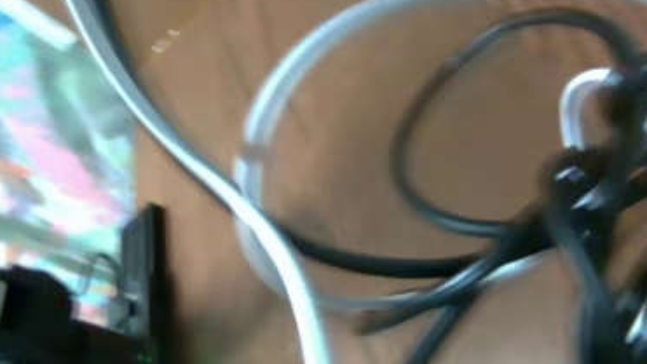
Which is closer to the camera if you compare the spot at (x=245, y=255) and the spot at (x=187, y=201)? spot at (x=245, y=255)
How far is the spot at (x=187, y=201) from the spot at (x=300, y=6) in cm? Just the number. 24.9
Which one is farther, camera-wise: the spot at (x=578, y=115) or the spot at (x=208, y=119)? spot at (x=208, y=119)
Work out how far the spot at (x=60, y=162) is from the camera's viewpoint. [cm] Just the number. 102.4
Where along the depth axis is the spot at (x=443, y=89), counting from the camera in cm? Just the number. 43.6
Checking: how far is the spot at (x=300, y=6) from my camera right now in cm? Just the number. 64.1
